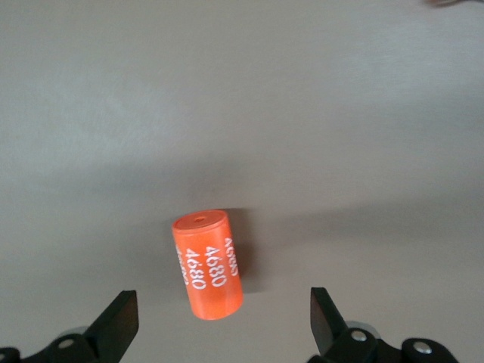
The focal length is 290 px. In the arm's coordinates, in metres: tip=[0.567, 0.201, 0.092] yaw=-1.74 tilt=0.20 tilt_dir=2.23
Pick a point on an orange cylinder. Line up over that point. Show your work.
Orange cylinder: pixel (209, 264)
Spot straight below the gripper: (248, 227)
Gap right in the picture: about -0.024 m
Gap up in the picture: about -0.012 m
Picture right, in the arm's axes = (cos(yaw), sin(yaw)) = (cos(-1.74), sin(-1.74)) = (-0.168, -0.986)
Picture up, in the arm's axes = (-sin(yaw), cos(yaw)) = (0.986, -0.168)
Move = gap right * picture right + gap up * picture up = -0.024 * (-0.168, -0.986) + (-0.012) * (0.986, -0.168) = (-0.008, 0.026) m
New position = tip + move = (0.567, 0.201) + (-0.008, 0.026) = (0.559, 0.227) m
Length of the move = sqrt((-0.008)^2 + 0.026^2) = 0.027 m
Lined up already (within 0.02 m)? 0.027 >= 0.02, so no
